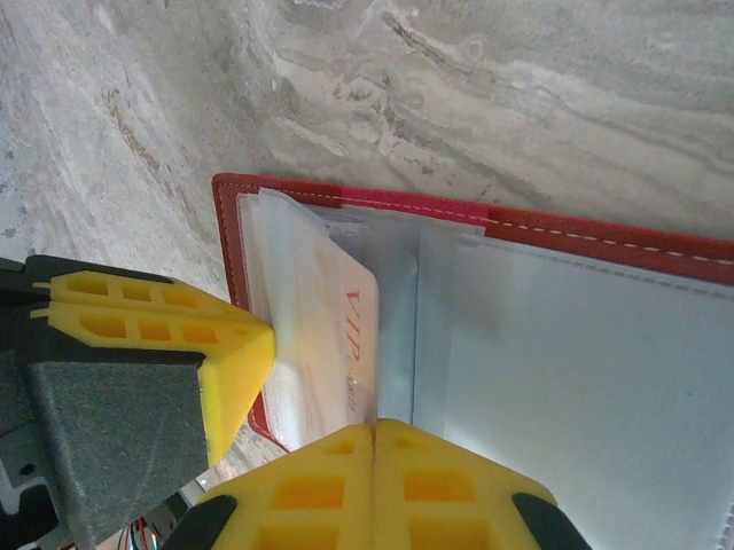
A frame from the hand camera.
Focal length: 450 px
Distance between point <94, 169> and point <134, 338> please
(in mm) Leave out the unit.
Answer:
215
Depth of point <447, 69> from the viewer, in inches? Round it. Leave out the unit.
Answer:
4
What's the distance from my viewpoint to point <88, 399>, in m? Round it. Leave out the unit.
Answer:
0.10
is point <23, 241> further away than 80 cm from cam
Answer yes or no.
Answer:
no
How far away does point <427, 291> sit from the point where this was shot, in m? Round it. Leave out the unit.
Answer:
0.09
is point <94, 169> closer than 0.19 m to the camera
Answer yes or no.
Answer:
no
